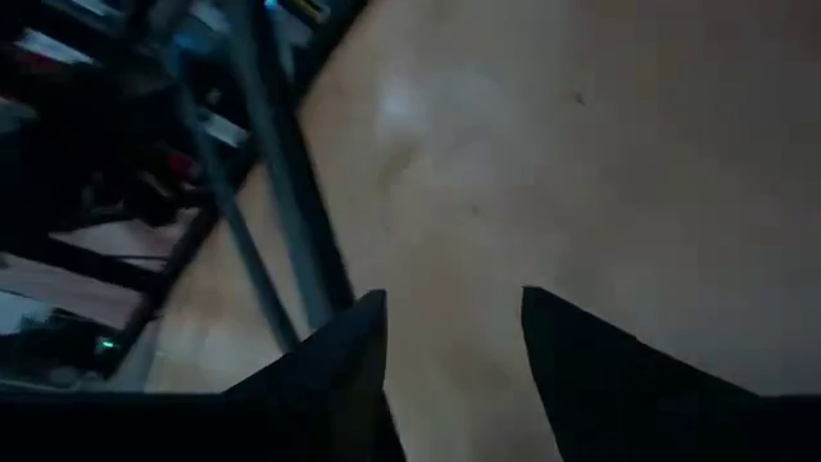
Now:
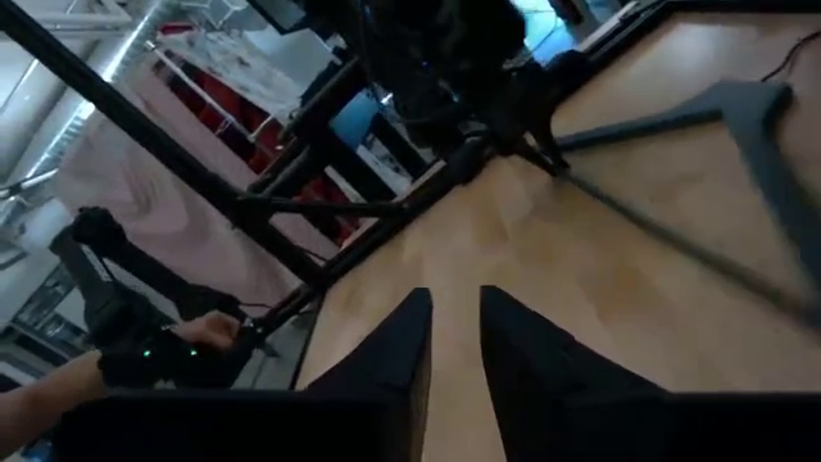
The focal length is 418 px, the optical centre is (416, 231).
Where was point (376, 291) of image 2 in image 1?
[196, 297]
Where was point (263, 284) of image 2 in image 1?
hidden
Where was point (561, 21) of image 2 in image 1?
out of view
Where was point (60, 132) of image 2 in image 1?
out of view
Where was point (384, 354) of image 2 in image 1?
on the gripper
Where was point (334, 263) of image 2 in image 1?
[167, 262]
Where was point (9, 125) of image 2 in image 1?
out of view
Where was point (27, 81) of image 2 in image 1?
out of view
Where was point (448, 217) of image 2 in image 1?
[251, 198]
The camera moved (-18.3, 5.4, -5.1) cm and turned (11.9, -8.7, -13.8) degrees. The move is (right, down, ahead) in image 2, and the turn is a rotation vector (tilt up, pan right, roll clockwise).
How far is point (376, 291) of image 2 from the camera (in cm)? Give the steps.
Same point in image 1: (196, 297)
Lens distortion: small
With the camera's turn undone = (196, 297) rotated by (-11.9, 8.7, 13.8) degrees = (245, 335)
Disparity in x = 245 − 376 = -131 px
Pixels from centre = 245 − 416 = -171 px
Depth = (focal length × move right − pixels from centre × move ahead) / disparity = (418 × (-18.3) − (-171) × (-5.1)) / (-131) = (-7649.4 − 872.1) / (-131) = -8521.5 / (-131) = 65.0 cm
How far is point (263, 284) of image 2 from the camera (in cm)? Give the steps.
Same point in image 1: hidden, so can't triangulate
Estimated depth ≈ 238.3 cm
